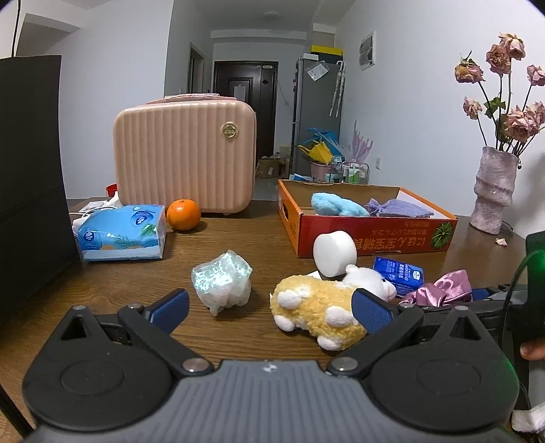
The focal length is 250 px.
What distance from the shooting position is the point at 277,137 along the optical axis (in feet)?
14.959

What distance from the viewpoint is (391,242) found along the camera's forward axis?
0.391 metres

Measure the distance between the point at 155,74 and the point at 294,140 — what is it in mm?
1786

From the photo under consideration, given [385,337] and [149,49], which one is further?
[149,49]

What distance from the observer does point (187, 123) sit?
43.2cm

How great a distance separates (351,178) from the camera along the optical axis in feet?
6.326

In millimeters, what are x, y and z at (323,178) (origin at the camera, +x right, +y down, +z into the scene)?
(540, -522, 2584)

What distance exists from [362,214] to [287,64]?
464.8 centimetres

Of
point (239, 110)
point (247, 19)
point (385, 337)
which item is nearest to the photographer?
point (385, 337)

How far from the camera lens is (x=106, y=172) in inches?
97.56

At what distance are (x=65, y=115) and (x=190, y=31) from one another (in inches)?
76.31

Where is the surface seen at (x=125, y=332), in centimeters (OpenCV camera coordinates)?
(-5.7, 4.1, 8.1)

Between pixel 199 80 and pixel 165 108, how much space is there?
375.2 cm

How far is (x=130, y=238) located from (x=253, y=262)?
0.182 metres

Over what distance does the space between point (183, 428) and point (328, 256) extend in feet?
0.983

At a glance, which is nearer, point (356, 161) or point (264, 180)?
point (356, 161)

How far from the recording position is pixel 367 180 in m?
2.024

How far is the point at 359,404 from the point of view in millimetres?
43

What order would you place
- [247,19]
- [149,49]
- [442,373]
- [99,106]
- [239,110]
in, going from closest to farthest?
[442,373]
[239,110]
[149,49]
[99,106]
[247,19]

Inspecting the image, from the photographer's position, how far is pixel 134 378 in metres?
0.048

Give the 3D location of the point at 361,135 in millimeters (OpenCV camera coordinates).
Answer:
(832, -860, 2143)

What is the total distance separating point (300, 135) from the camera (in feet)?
9.400

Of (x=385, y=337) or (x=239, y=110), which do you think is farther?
(x=239, y=110)
